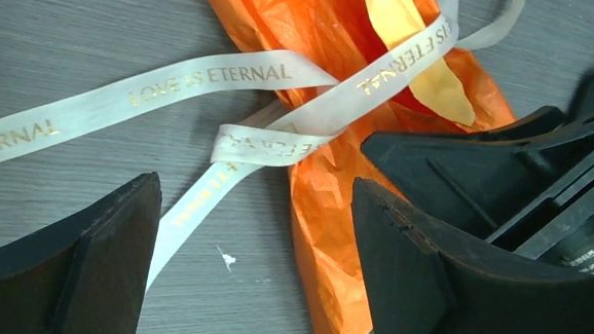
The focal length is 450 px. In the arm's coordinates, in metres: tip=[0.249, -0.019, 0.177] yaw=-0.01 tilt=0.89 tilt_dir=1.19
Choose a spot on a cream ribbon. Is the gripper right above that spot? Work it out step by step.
Cream ribbon: at (207, 72)
Where the gripper would land: (157, 141)
Gap right in the image ≈ 0.031 m
Gap up in the image ≈ 0.046 m
Image right, in the arm's axes = (cos(yaw), sin(yaw)) = (cos(-0.01), sin(-0.01)) = (1.000, -0.010)
Image up, in the arm's axes = (-sin(yaw), cos(yaw)) = (0.010, 1.000)
Move = gap right * image right + gap up * image up = 0.031 * (1.000, -0.010) + 0.046 * (0.010, 1.000) = (0.031, 0.046) m
New position = tip + move = (0.249, -0.019) + (0.031, 0.046) = (0.280, 0.027) m
Distance to move = sqrt(0.031^2 + 0.046^2) = 0.055 m
Lined up (within 0.02 m)? 0.055 >= 0.02, so no
